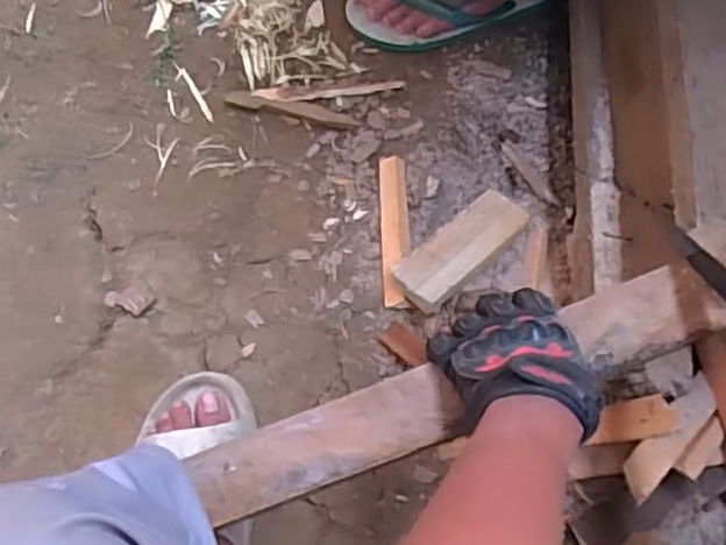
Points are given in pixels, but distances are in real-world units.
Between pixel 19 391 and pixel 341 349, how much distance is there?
339 mm

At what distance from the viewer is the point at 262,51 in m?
0.913

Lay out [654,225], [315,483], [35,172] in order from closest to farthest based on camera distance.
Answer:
[315,483]
[654,225]
[35,172]

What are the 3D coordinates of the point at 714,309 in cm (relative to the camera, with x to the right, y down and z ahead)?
(26.4, 2.8, 55.5)

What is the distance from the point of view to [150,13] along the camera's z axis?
919 mm

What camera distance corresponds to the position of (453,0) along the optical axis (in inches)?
33.21

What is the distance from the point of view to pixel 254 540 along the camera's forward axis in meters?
0.705

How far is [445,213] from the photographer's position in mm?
844

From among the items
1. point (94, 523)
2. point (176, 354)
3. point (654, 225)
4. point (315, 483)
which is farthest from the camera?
point (176, 354)

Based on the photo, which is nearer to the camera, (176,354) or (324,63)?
(176,354)

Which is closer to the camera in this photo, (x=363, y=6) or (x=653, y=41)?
(x=653, y=41)

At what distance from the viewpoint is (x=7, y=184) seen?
34.14 inches

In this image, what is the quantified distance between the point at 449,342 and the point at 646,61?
378 mm

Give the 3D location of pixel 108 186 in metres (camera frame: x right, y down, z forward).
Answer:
(-0.296, -0.100, 0.863)

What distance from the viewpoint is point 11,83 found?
2.986 feet

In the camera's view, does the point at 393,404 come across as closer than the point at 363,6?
Yes

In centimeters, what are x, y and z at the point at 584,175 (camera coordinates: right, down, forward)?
(22.9, -10.0, 76.4)

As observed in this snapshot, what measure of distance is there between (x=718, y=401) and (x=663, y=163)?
237 mm

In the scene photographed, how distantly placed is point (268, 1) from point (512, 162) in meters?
0.366

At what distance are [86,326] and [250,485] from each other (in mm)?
330

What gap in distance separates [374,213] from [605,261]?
0.855ft

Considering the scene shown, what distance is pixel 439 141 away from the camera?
87.1cm

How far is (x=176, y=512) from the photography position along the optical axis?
0.506 m
